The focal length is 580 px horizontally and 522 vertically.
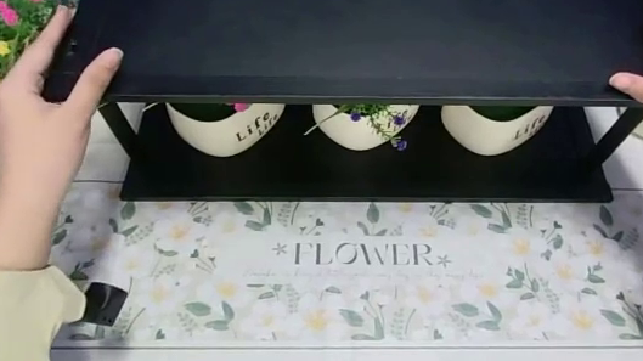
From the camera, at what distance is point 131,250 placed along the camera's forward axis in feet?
1.781

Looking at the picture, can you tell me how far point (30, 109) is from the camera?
36.7 cm

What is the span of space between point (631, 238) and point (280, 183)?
1.128 ft

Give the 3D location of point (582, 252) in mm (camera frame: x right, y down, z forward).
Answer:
(239, 73, 529)

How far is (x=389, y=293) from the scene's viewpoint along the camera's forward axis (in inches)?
20.31

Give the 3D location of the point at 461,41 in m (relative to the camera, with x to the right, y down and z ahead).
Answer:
(0.103, -0.112, 0.407)

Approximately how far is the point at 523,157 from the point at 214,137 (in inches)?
11.93

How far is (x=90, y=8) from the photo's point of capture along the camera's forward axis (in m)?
0.433

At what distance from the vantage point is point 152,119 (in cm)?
58.8

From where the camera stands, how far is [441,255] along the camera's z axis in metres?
0.531

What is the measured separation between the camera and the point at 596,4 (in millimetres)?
424

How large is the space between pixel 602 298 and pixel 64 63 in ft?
1.570

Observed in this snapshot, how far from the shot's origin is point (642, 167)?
0.566 m

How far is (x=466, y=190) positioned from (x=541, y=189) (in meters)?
0.072

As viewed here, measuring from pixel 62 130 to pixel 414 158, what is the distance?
13.37 inches

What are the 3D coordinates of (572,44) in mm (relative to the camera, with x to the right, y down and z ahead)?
(187, -111, 405)

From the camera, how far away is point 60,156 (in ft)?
1.223

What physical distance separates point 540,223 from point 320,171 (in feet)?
0.732
